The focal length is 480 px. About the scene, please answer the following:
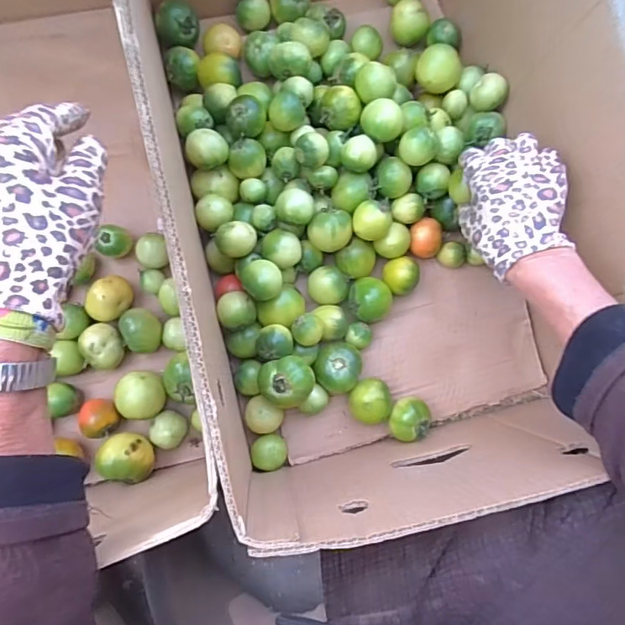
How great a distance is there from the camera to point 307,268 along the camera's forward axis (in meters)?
0.504

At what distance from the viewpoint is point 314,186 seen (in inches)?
19.22

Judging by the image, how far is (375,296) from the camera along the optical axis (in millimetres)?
487

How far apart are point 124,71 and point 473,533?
0.595 metres

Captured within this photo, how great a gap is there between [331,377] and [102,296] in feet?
0.773

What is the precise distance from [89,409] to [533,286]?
15.96 inches

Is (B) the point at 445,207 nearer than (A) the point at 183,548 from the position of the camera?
No

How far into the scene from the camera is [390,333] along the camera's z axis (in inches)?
20.55

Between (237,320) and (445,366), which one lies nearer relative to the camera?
(237,320)

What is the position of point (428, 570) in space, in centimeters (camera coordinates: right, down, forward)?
(9.2, 20.5, 38.2)

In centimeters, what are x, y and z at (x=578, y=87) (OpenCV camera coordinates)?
(23.0, -19.5, 41.6)

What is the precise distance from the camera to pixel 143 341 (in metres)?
0.470

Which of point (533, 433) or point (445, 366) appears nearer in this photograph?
point (533, 433)

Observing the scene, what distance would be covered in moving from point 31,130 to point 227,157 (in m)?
0.222

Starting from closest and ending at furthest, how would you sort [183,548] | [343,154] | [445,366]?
[183,548], [343,154], [445,366]

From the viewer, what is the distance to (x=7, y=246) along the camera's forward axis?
0.245 m

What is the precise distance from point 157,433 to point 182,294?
21.4 cm

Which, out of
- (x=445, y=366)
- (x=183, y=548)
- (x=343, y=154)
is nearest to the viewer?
(x=183, y=548)

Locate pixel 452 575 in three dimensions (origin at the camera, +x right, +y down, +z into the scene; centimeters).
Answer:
(10.9, 20.6, 37.6)

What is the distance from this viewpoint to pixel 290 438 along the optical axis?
0.504 meters

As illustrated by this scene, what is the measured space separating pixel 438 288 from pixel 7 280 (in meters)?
0.406

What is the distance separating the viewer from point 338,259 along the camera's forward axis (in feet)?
1.643

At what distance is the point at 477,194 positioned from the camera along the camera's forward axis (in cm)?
40.7
